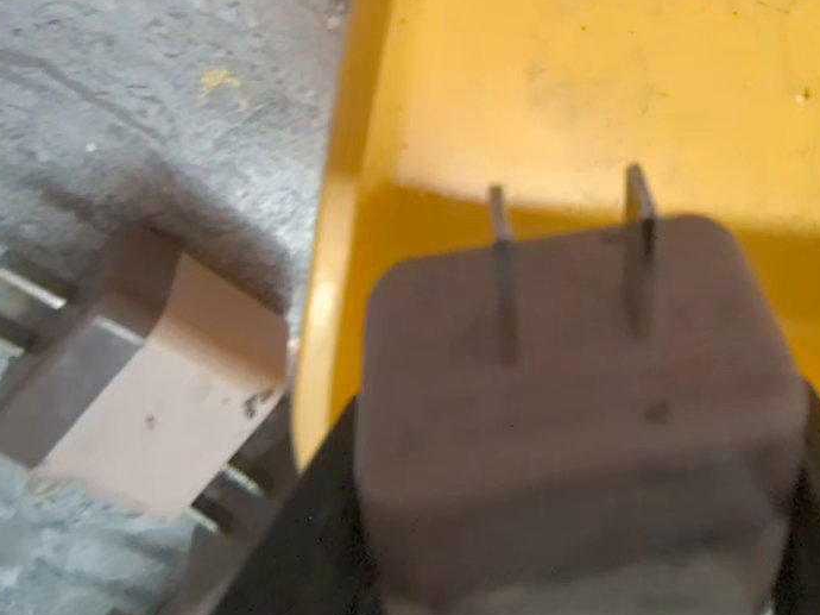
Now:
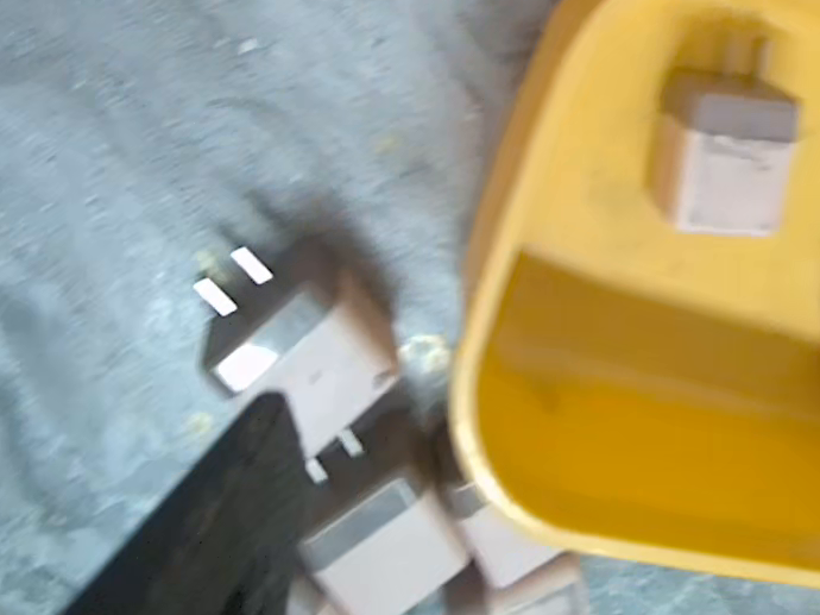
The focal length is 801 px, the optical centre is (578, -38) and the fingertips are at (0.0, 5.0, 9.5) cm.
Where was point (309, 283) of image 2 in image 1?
[111, 298]
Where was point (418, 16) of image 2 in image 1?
out of view
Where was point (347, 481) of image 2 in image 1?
[246, 526]
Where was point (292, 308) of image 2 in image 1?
[92, 335]
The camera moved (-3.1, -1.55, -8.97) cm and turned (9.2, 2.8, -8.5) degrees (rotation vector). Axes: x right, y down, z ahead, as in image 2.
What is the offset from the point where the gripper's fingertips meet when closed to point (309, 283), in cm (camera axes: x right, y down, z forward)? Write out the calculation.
In image 1: (111, 298)
Lens distortion: small
Without the rotation = (111, 298) rotated by (-9.2, -2.8, 8.5) degrees = (-44, 388)
Disparity in x = -44 - 309 = -353 px
Pixels from centre = -44 - 578 = -622 px
Depth = (focal length · move right - pixels from centre · move ahead) / disparity = (801 · (-3.1) - (-622) · (-8.97)) / (-353) = (-2483.1 - 5579.34) / (-353) = -8062.44 / (-353) = 22.8 cm
Right of the camera ≈ -7.6 cm
Down from the camera ≈ 8.5 cm
Offset = (right, down, depth) - fingertips = (-7.6, 8.5, 22.8) - (0.0, 5.0, 9.5) = (-7.6, 3.5, 13.3) cm
Between the fingers? no
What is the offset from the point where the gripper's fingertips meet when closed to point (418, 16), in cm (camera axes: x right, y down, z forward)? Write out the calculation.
In image 1: out of view, so can't triangulate
Depth by eye ≈ 25.4 cm
Right of the camera = (x - centre x) · depth / focal length = (418 - 578) · 25.4 / 801 = -5.1 cm
Down from the camera = (y - centre y) · depth / focal length = (16 - (-38)) · 25.4 / 801 = 1.7 cm
Offset = (right, down, depth) - fingertips = (-5.1, 1.7, 25.4) - (0.0, 5.0, 9.5) = (-5.1, -3.3, 15.9) cm
Between the fingers? no
